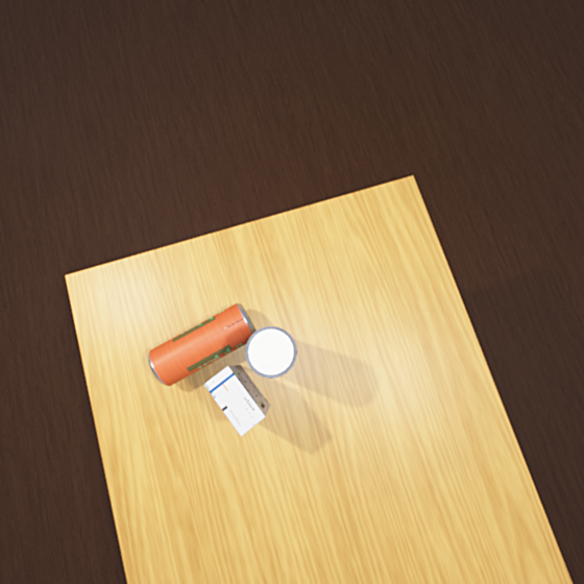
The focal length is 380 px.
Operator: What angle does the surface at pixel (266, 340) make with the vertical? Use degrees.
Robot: 90
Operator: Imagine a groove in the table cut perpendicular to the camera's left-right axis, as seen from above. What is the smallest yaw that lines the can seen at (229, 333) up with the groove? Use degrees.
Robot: 60
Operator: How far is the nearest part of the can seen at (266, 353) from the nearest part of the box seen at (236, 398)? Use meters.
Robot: 0.02
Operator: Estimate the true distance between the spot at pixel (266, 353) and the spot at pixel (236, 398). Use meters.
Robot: 0.06
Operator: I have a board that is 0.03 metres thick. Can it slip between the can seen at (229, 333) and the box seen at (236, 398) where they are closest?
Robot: No
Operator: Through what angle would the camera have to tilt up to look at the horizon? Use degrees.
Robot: 80
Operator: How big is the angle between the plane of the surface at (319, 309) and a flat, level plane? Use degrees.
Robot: 0
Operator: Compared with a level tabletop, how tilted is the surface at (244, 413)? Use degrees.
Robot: 0
